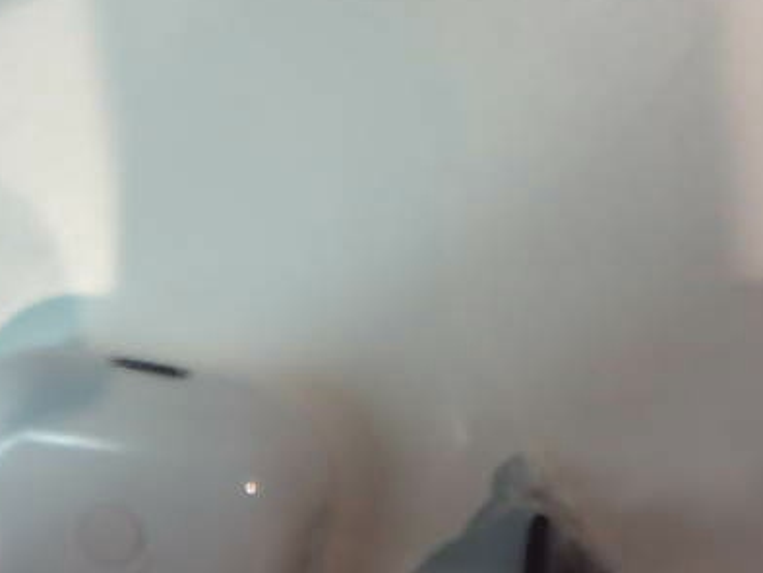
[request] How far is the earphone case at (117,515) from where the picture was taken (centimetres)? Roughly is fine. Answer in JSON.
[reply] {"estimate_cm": 8}
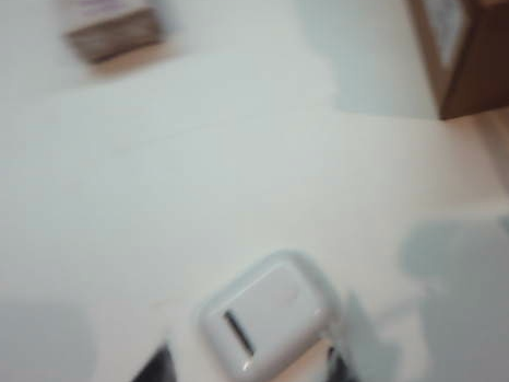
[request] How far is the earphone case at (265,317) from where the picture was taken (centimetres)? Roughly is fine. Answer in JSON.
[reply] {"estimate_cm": 22}
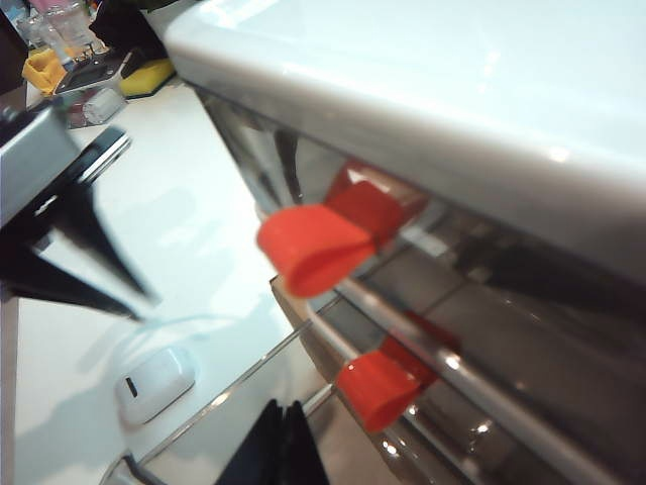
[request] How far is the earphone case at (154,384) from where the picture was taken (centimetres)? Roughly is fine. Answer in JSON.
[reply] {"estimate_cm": 36}
